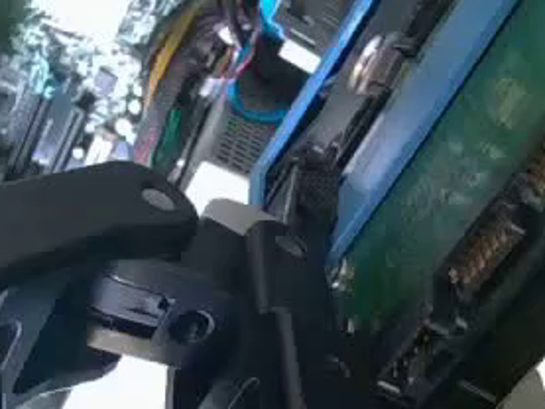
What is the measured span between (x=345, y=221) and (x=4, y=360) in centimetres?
6.0

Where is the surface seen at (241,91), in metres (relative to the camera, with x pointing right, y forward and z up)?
(-0.014, 0.377, 0.053)

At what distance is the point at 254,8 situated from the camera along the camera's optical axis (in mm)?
356

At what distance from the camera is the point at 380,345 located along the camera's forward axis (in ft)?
0.36

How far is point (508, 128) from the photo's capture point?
4.02 inches

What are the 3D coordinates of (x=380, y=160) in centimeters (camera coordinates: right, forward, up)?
(1.8, 13.1, 0.7)

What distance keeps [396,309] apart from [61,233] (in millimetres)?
47

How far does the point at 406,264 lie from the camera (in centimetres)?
11.2

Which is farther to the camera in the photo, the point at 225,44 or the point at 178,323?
the point at 225,44

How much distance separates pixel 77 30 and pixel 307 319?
38.0 cm

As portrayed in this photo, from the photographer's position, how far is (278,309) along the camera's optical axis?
0.10 meters

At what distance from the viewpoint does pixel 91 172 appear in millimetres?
108

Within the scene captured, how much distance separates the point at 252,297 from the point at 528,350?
3.7 centimetres

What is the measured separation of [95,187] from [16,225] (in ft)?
0.05

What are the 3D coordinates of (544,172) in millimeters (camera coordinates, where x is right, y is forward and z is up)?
(33, 94, 4)

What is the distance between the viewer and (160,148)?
41.7cm

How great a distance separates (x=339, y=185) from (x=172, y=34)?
9.88 inches

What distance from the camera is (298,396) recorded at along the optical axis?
0.08 metres

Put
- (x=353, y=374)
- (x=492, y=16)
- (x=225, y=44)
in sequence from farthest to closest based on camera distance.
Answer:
1. (x=225, y=44)
2. (x=492, y=16)
3. (x=353, y=374)

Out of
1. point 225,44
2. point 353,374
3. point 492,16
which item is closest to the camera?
point 353,374

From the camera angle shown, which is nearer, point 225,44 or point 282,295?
point 282,295

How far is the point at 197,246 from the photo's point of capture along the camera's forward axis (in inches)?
4.46
